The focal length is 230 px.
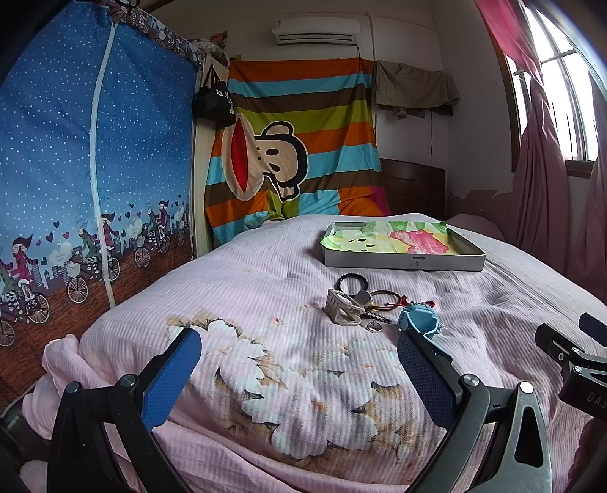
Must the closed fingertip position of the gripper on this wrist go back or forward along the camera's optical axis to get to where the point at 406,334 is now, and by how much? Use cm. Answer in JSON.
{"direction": "back", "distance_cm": 3.3}

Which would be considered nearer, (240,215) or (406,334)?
(406,334)

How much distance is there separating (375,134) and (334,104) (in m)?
0.427

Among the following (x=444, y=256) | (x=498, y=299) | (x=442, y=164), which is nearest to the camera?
(x=498, y=299)

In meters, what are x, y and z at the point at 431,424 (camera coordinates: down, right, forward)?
(0.133, 0.109, 0.137)

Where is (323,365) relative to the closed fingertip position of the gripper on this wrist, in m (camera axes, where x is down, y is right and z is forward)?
(0.063, 0.023, 0.079)

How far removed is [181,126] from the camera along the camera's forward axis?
3.268 feet

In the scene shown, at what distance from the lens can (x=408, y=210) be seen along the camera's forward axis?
5.803 ft

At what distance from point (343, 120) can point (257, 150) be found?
74.0 centimetres

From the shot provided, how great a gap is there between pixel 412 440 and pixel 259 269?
0.322 meters

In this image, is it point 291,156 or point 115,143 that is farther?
point 291,156

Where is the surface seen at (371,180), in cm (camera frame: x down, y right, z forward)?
(-63.4, 54.0, 162.8)

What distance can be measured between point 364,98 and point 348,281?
188.3 centimetres

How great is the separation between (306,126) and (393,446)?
1.930 metres

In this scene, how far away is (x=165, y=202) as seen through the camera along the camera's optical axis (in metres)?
0.977

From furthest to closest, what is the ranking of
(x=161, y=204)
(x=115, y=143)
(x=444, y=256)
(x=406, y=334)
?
(x=161, y=204) > (x=115, y=143) > (x=444, y=256) > (x=406, y=334)

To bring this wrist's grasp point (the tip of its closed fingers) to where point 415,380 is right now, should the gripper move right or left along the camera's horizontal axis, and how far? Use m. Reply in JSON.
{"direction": "right", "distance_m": 0.050}

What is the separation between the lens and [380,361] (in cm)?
20.6

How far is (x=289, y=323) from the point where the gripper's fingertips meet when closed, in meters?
0.141

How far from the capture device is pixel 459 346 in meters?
0.222

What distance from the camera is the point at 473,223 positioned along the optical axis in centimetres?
112.0

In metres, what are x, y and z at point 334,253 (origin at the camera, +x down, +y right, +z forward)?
(-0.019, 0.063, 0.427)

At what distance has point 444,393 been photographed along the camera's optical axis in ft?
0.195

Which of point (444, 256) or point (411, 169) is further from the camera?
point (411, 169)

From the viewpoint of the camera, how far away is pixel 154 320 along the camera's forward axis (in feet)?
0.606

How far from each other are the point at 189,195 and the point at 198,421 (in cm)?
144.3

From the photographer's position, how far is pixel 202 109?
1.087m
